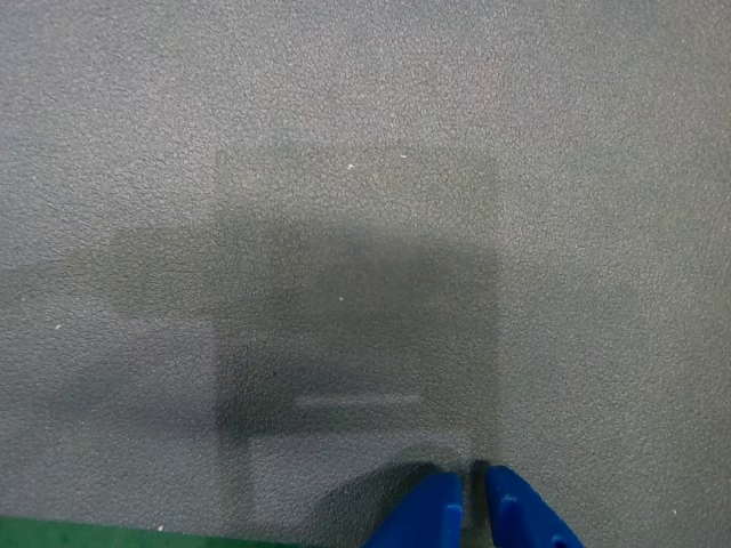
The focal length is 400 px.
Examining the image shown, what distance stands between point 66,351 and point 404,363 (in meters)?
0.07

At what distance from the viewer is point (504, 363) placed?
94mm

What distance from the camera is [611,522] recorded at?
97 mm

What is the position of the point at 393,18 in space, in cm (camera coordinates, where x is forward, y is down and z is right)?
(9.0, -5.9, 0.7)

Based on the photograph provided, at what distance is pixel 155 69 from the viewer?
0.09 metres

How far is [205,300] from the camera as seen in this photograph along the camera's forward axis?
8.8 centimetres

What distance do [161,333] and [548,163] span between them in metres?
0.10

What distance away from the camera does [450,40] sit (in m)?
0.09

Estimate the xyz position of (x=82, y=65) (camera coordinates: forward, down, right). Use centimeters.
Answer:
(8.5, -4.6, -6.1)

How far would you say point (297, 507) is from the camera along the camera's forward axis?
91 millimetres

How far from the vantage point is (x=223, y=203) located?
0.288 ft

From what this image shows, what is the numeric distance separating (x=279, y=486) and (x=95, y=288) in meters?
0.06

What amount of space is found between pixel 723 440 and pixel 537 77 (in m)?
0.10

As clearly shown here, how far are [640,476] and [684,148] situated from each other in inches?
3.21

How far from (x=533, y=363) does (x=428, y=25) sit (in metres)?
0.08

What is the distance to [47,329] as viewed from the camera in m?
0.09

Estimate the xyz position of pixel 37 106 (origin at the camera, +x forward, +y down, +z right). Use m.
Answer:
(0.085, -0.037, -0.070)

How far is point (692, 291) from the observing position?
9.8 cm
